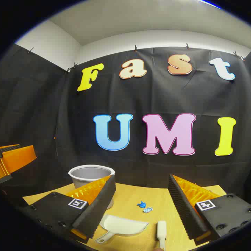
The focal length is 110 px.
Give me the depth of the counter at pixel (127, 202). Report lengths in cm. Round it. 52 centimetres
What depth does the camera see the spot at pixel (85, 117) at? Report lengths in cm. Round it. 102 centimetres
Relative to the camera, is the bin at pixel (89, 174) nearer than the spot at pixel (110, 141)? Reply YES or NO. YES
